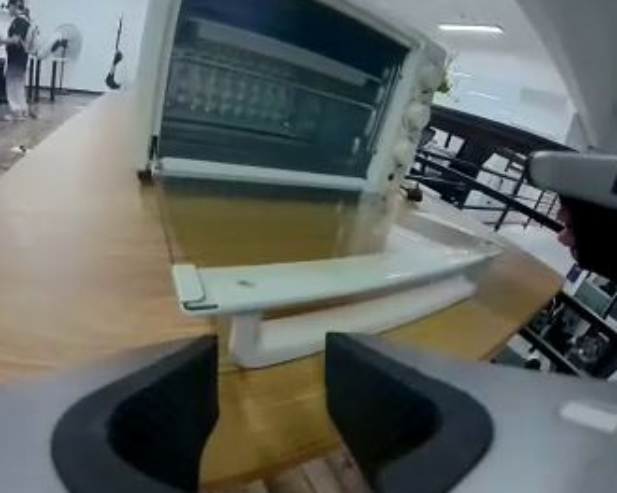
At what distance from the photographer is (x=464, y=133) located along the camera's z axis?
0.988m

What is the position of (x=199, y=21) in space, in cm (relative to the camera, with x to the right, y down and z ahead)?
(-11.4, -23.9, 22.6)

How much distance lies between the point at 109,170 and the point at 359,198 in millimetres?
352

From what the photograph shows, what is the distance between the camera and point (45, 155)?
264 mm

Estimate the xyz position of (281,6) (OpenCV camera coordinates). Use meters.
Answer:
(-0.025, -0.272, 0.248)

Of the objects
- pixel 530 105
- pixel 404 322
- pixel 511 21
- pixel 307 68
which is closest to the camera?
pixel 404 322

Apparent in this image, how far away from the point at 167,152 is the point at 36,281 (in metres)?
0.230

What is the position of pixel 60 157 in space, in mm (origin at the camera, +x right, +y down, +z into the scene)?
(-324, -106, 273)

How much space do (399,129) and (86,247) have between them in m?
0.422

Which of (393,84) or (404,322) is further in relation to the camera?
(393,84)

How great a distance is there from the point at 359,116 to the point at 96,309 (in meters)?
0.420

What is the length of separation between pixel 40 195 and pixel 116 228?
0.342ft

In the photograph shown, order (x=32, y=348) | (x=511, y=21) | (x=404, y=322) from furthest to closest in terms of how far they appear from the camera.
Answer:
(x=511, y=21), (x=404, y=322), (x=32, y=348)

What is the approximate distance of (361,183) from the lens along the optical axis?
454 mm

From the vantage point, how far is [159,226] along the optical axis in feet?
0.726

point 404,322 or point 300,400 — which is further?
point 404,322

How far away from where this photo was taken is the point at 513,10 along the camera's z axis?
3.119 meters

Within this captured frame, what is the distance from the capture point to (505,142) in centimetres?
84.8

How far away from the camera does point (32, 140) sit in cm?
191.4

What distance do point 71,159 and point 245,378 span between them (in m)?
0.352

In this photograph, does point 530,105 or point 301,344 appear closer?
point 301,344

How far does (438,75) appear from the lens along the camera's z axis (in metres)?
0.366

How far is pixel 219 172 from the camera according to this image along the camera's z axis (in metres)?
0.336
